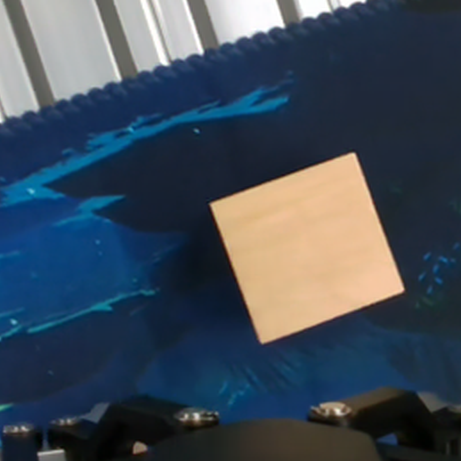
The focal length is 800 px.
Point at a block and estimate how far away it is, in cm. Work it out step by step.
Location: (299, 225)
Opposite edges: (236, 273), (378, 222)
Size in pixels = √((378 − 236)² + (273 − 222)²) = 151 px
True size ≈ 6.0 cm
Distance = focal length × true size ÷ size in pixels = 800 × 6.0 ÷ 151 = 31.8 cm
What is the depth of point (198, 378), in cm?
37.3
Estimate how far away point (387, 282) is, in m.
0.32
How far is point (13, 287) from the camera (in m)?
0.37
